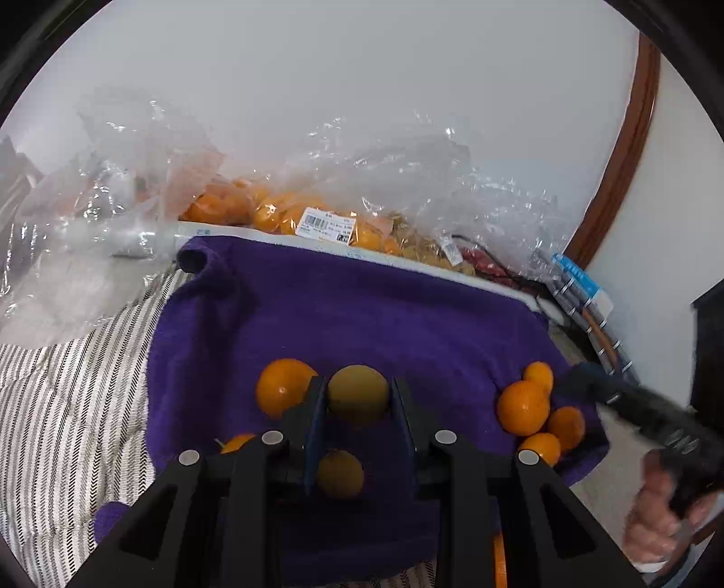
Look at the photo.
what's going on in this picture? a black gripper is holding a round brownish fruit over a purple cloth with orange fruits on it, with clear plastic bags of more fruit behind and a hand visible on the right.
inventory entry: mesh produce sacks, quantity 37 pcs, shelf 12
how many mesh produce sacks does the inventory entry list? 37 pcs
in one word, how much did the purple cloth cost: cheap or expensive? unknown
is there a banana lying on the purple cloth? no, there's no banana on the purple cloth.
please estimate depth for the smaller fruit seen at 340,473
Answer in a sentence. The depth of the smaller fruit seen at 340,473 is 11.0 cm.
